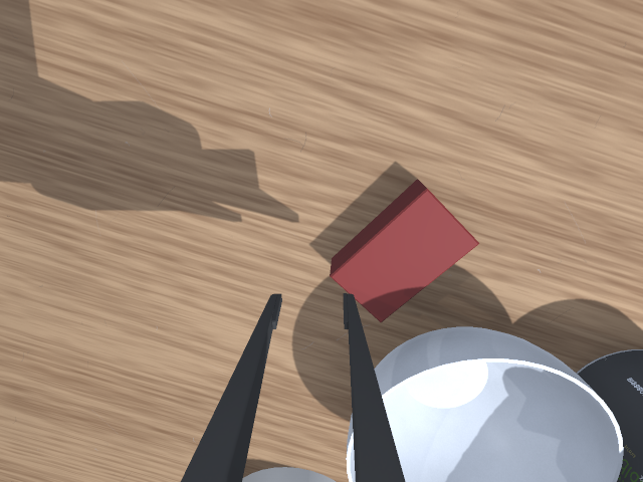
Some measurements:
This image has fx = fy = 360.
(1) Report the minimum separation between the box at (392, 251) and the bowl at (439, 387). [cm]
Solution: 1.5 centimetres
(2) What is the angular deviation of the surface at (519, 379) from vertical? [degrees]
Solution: 44°
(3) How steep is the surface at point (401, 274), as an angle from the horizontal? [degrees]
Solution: 0°
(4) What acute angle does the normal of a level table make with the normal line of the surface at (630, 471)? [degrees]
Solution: 90°
